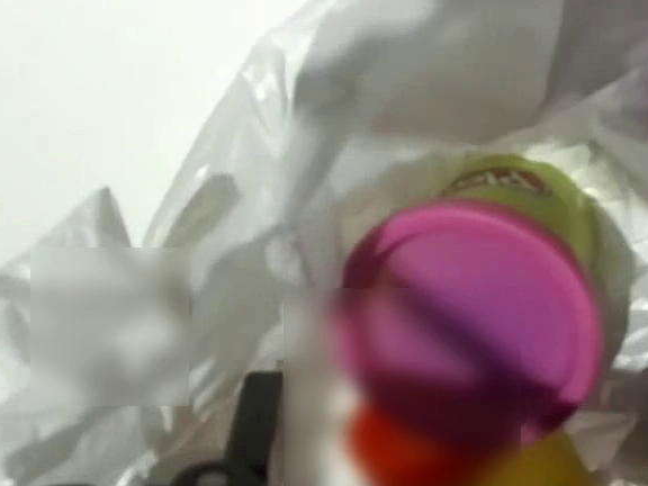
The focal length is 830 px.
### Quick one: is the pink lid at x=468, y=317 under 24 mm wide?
no

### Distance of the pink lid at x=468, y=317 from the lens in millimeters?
153 mm

